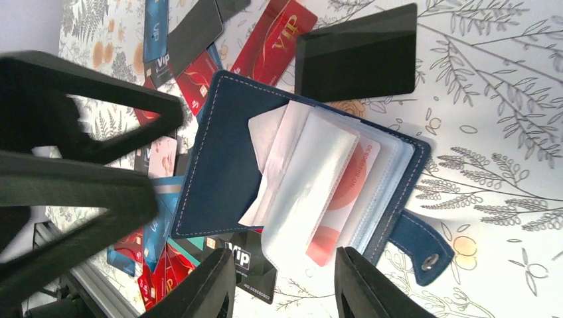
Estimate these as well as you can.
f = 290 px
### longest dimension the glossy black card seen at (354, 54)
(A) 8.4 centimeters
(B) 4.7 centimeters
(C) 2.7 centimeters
(A)

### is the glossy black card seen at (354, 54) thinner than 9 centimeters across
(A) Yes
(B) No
(A)

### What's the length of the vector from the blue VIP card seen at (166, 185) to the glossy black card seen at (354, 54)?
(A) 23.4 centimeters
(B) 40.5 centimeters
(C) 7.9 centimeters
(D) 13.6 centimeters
(A)

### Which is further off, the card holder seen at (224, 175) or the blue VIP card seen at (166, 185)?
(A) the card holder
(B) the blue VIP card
(B)

